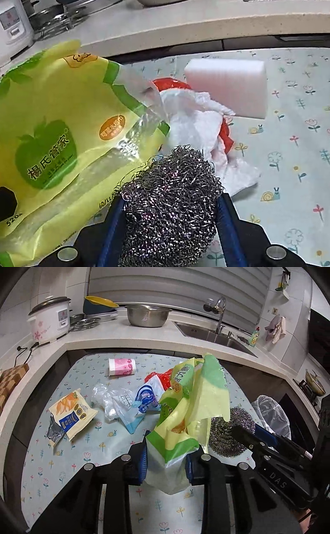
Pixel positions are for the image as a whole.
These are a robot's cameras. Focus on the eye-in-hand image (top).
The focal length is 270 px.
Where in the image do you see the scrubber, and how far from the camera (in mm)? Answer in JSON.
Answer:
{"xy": [171, 214], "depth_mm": 112}

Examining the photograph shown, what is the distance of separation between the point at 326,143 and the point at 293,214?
10.3 centimetres

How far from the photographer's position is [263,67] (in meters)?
0.288

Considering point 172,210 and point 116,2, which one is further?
point 116,2

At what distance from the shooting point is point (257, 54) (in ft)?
1.507

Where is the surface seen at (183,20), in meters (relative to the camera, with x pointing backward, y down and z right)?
(-0.505, -0.229, 0.035)

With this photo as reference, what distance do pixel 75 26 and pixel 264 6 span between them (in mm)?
554

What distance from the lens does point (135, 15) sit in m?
0.642

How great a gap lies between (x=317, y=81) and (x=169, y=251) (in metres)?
0.359

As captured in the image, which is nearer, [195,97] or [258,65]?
[195,97]

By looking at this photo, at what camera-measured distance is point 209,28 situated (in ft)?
1.565

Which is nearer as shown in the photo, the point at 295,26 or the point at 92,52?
the point at 295,26

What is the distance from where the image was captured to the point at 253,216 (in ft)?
0.740

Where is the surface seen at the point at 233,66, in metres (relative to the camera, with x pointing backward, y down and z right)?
(-0.301, -0.079, 0.080)

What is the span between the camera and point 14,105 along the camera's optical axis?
0.136m

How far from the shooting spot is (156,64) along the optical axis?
532mm

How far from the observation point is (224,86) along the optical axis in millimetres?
317

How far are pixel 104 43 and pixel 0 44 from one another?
363mm
